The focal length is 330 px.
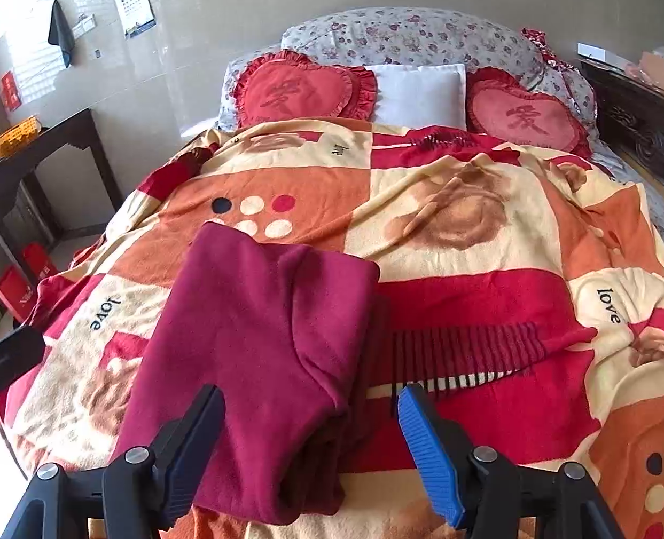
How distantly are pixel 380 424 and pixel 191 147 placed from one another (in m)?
0.709

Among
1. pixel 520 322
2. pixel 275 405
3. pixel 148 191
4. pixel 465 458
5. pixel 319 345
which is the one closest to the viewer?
pixel 465 458

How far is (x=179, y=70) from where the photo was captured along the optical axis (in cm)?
119.6

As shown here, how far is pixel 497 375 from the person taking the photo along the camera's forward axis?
0.248 metres

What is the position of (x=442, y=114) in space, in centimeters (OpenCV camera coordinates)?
(30.8, -43.8, 81.0)

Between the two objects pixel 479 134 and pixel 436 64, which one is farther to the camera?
pixel 436 64

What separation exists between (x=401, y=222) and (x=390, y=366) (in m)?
0.187

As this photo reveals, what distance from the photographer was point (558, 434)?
0.636ft

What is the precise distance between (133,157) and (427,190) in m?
1.728

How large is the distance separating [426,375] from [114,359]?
327 mm

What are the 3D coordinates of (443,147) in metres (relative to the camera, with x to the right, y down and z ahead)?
(0.198, -0.220, 0.532)

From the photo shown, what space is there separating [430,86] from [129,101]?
4.698 feet

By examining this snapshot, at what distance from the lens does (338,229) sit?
0.410m

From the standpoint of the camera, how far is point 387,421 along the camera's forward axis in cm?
23.2

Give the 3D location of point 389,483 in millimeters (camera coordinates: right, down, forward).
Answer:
(44, 151, 197)

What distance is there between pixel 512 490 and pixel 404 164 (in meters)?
0.480

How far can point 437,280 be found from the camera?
0.339m

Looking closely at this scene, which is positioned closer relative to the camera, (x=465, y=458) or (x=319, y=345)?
(x=465, y=458)

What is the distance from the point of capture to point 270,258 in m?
0.293

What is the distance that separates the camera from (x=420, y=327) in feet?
0.988

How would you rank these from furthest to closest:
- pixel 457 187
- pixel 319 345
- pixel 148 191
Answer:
pixel 148 191
pixel 457 187
pixel 319 345

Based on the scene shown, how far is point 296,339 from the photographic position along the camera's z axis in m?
0.240
